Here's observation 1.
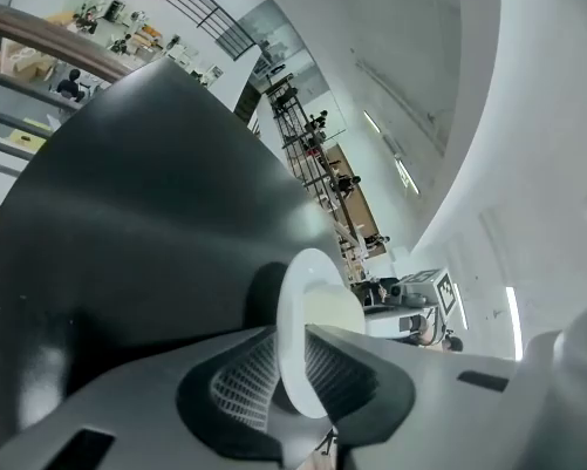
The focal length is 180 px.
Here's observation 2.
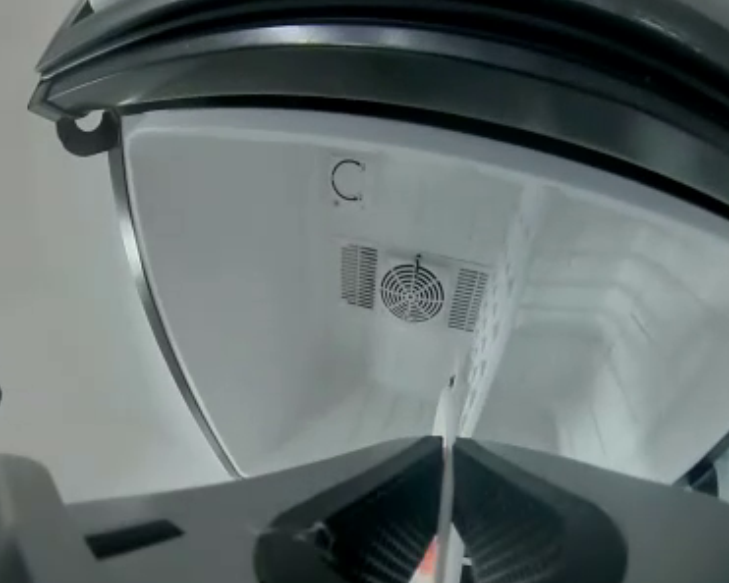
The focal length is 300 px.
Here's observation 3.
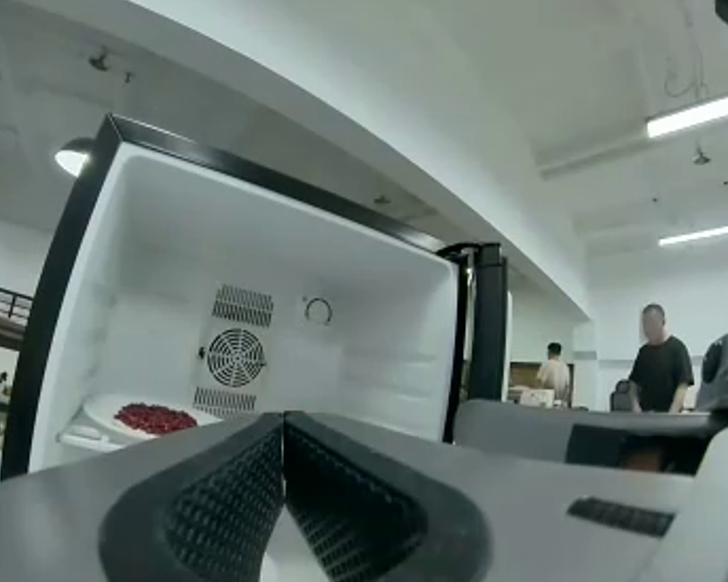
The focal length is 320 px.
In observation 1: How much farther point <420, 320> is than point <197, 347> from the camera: 5.0 inches.
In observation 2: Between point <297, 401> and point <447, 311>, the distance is 9.5 inches.
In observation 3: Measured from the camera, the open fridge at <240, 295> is 16.7 inches away.
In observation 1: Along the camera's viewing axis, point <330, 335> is 3.7 inches out.
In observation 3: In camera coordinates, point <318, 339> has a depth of 19.3 inches.
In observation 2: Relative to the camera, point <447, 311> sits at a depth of 13.9 inches.
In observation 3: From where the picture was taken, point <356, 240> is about 12.6 inches away.
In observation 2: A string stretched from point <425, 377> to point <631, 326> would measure 11.2 inches.
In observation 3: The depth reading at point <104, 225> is 7.0 inches.
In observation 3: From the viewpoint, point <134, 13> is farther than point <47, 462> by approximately 21.5 inches.
